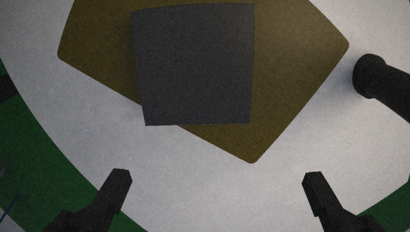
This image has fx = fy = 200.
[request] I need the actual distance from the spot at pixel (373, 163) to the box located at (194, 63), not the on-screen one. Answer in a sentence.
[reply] They're about 527mm apart.
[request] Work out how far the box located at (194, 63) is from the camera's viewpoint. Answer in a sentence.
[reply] The camera is 226mm from the box located at (194, 63).
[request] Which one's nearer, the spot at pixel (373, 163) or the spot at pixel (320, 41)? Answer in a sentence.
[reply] The closer one is the spot at pixel (320, 41).
